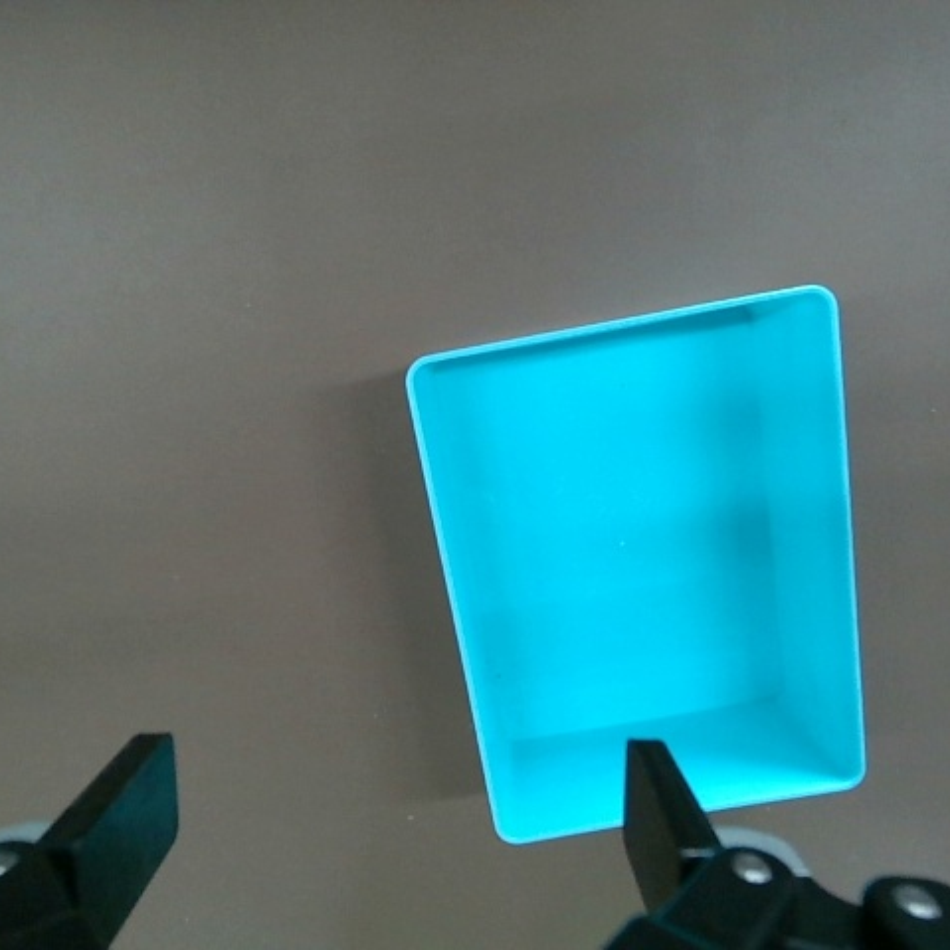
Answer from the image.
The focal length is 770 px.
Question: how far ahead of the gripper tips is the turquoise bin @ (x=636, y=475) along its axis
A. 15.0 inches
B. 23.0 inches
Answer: A. 15.0 inches

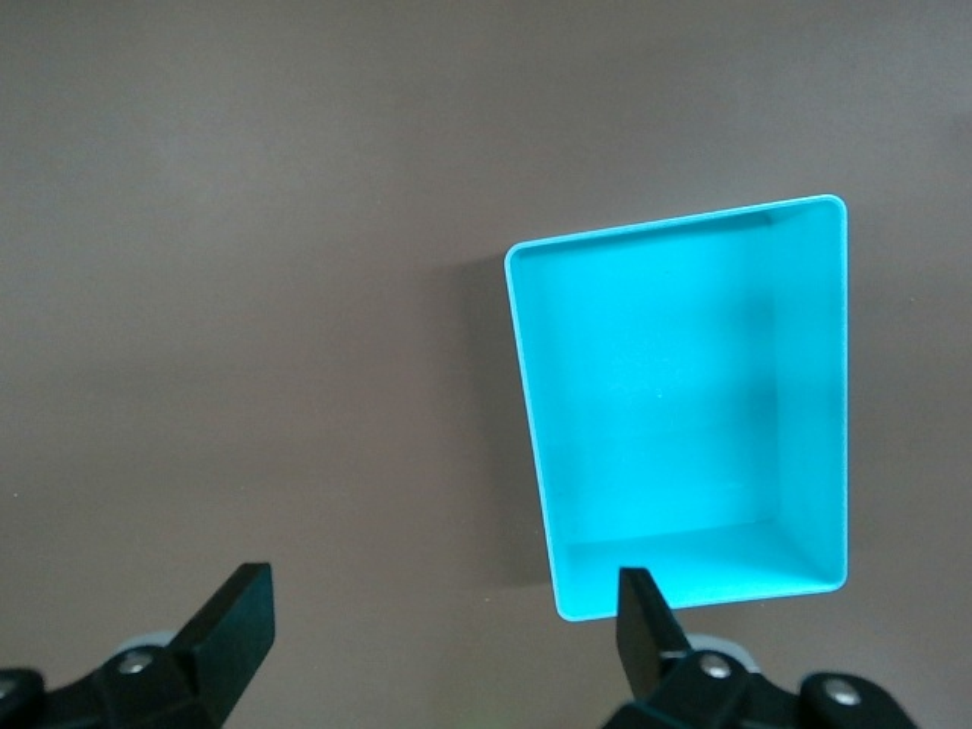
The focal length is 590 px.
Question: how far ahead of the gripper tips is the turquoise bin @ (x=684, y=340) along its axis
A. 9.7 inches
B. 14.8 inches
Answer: B. 14.8 inches

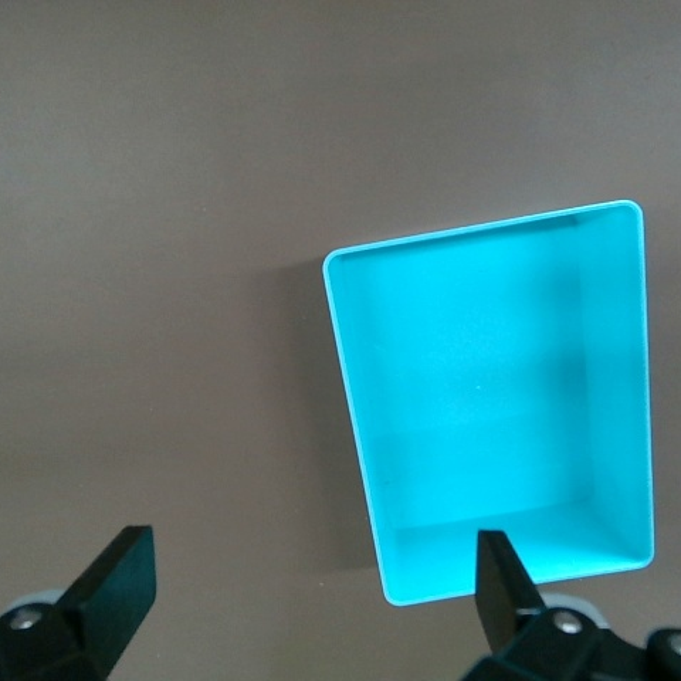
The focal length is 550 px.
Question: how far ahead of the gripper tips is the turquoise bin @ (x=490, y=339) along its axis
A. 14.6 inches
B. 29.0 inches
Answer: A. 14.6 inches

